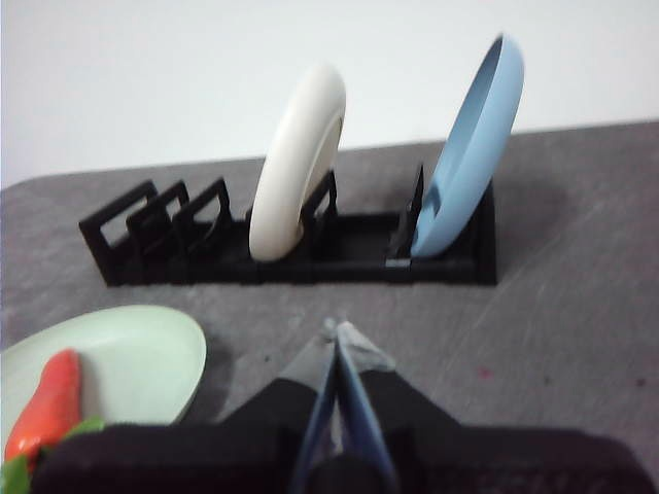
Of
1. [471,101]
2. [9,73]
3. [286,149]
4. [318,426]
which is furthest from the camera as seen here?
[9,73]

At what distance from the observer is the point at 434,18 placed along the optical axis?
0.683 meters

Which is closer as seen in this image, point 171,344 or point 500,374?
point 500,374

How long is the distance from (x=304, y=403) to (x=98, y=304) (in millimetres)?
464

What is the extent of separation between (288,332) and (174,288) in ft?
0.537

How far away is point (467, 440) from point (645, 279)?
38.6 centimetres

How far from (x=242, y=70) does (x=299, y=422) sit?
0.789m

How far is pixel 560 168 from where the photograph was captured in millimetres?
584

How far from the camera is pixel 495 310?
0.368m

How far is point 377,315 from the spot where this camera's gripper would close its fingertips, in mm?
257

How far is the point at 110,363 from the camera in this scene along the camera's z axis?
1.267 ft

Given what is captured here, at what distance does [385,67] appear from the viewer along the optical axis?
730 millimetres

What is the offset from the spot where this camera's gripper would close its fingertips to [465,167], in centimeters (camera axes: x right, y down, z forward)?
(8.7, -7.9, 18.3)

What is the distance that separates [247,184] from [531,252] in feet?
1.467

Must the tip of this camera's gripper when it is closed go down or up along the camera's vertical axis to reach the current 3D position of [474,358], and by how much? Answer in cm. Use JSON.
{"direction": "down", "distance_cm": 5.3}

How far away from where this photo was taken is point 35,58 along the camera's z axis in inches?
33.43

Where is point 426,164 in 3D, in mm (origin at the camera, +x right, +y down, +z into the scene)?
(130, -119, 676)

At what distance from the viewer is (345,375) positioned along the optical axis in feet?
0.348

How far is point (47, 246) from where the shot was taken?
25.26 inches

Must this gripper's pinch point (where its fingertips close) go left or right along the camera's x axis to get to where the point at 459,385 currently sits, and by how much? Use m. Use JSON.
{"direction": "right", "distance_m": 0.080}

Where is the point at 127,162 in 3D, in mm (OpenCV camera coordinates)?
(-417, -166, 923)

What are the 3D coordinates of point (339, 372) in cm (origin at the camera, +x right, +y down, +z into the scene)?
(0.0, 3.1, 11.4)

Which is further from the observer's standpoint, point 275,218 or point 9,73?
point 9,73

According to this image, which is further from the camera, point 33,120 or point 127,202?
point 33,120

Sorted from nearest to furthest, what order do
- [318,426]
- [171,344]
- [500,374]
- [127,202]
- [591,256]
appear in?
1. [318,426]
2. [500,374]
3. [171,344]
4. [591,256]
5. [127,202]

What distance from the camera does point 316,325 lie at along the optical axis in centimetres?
38.9

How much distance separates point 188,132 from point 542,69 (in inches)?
23.74
